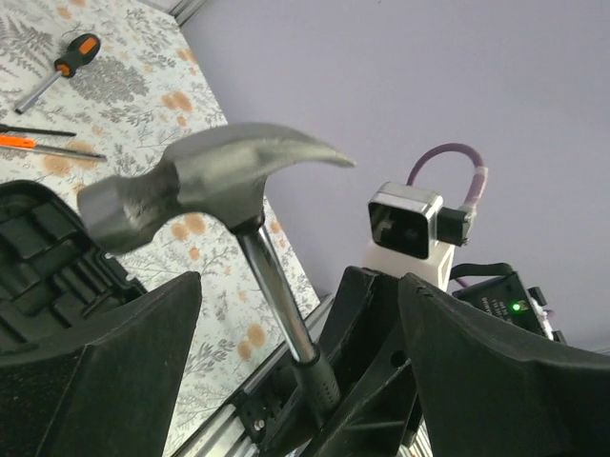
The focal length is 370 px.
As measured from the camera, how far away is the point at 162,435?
0.362 feet

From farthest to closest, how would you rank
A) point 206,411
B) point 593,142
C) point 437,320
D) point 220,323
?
1. point 593,142
2. point 220,323
3. point 206,411
4. point 437,320

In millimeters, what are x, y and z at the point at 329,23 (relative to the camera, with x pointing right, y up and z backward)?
(45, 423, -738)

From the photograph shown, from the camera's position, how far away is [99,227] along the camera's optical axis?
96 mm

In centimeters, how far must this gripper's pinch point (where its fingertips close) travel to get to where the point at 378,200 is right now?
10.6

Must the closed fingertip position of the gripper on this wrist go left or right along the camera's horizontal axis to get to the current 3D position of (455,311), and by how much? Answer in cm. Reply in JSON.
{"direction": "right", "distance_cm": 4.4}

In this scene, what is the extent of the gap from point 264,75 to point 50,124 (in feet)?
1.550

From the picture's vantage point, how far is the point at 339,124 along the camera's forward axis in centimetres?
77.2

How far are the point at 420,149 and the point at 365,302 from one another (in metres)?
0.572

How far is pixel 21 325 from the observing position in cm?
31.4

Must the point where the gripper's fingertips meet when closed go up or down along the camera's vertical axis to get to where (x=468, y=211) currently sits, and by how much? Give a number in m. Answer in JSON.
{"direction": "up", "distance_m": 0.032}

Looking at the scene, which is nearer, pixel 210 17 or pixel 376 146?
pixel 376 146

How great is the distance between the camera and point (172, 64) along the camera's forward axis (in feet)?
2.365

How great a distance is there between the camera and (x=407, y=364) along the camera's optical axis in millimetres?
192

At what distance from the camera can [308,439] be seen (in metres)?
0.183

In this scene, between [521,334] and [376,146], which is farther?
[376,146]

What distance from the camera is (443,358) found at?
0.337 ft

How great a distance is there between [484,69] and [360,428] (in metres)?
0.681

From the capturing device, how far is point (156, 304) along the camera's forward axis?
10.7 centimetres

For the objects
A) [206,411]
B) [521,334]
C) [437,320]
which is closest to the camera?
[521,334]

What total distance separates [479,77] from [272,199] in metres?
0.482

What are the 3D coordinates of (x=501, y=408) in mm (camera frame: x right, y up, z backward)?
(39, -35, -73)

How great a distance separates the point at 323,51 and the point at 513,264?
0.568 m

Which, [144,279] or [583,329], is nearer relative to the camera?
[144,279]

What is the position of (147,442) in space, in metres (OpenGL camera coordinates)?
(-0.043, -0.057, -0.100)

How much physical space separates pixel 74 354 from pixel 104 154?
0.500m

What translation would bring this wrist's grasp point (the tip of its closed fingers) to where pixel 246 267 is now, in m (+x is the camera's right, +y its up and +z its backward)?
(-0.102, -0.040, -0.496)
